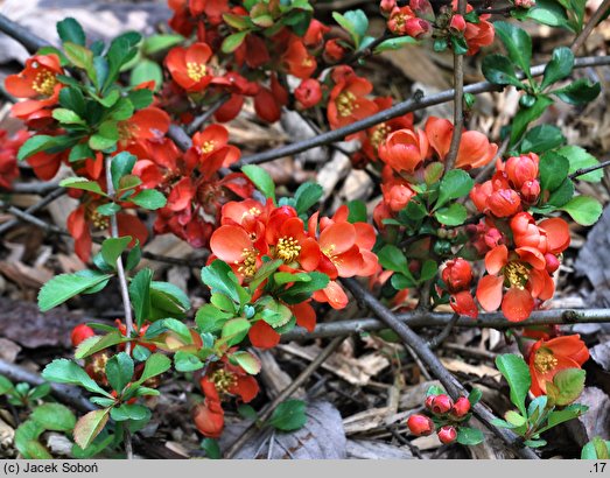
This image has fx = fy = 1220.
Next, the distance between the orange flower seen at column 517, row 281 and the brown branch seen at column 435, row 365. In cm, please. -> 6.2 cm
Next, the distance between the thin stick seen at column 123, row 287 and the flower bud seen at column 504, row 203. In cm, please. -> 20.2 cm
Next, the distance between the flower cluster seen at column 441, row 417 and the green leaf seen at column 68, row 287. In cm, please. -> 19.9 cm
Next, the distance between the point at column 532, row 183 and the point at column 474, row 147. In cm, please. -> 5.7 cm
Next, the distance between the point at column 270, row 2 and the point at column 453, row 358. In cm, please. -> 25.1 cm
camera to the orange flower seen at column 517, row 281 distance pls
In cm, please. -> 61.7 cm
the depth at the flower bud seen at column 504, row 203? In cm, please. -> 59.8 cm
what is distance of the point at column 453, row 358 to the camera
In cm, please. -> 77.0 cm
